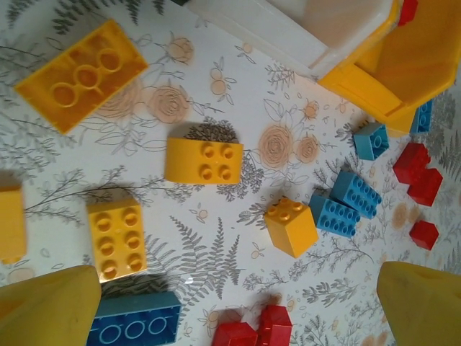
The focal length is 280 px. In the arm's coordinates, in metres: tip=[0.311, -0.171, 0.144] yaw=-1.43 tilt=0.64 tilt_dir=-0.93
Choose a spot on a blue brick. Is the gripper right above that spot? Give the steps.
Blue brick: pixel (349, 190)
Spot straight below the gripper: (138, 198)
Error right in the picture ~ 0.214 m
Error up in the picture ~ -0.020 m (as if seen from straight overhead; perspective puts the point's pixel above the landing spot)
Picture right, in the arm's axes = (cos(yaw), sin(yaw)) = (cos(-1.43), sin(-1.43)) = (0.140, -0.990)
Picture up, in the arm's axes = (-sin(yaw), cos(yaw)) = (0.990, 0.140)
Move = error right * picture right + error up * picture up = 0.214 * (0.140, -0.990) + (-0.020) * (0.990, 0.140) = (0.010, -0.215) m
Goal = tip + move = (0.311, -0.171) + (0.010, -0.215) = (0.321, -0.386) m
Length of the move = sqrt(0.010**2 + (-0.215)**2) = 0.215 m
Lined up (within 0.02 m)? 0.215 >= 0.02, so no
